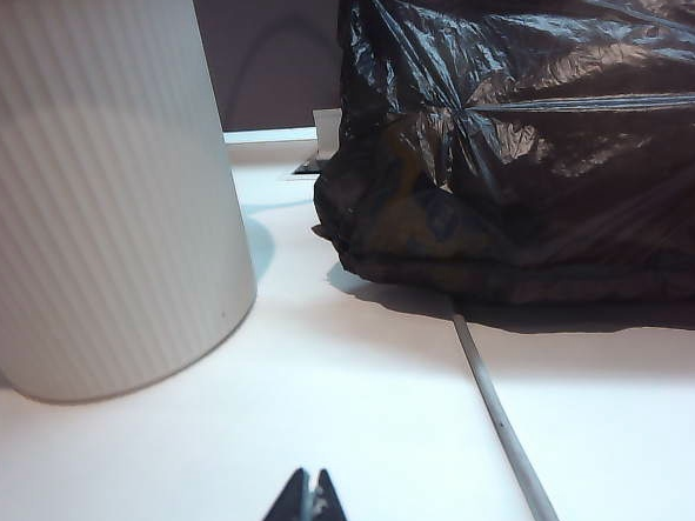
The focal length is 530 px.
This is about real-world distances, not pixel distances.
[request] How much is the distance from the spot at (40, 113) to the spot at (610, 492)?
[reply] Around 31.6 centimeters
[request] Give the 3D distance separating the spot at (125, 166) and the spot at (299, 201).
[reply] Around 31.1 centimeters
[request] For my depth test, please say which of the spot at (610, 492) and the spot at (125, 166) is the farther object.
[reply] The spot at (125, 166)
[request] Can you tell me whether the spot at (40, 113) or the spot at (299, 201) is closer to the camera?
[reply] The spot at (40, 113)
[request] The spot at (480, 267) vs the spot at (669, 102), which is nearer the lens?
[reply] The spot at (669, 102)
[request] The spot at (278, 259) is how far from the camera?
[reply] Around 48.5 centimeters
